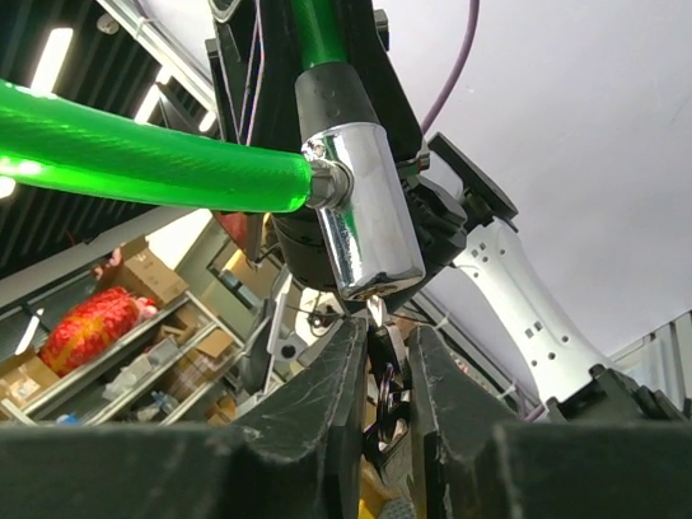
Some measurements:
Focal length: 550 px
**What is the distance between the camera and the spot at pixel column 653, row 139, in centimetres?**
That's 60.7 centimetres.

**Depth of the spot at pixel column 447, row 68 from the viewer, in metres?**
About 0.678 metres.

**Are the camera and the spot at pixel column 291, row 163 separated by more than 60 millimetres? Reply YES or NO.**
YES.

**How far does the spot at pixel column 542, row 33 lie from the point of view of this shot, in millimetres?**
611 millimetres.

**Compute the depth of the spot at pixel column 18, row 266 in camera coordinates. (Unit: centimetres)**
About 371.3 centimetres from the camera.

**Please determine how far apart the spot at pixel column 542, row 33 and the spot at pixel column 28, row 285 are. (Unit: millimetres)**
~3805 millimetres

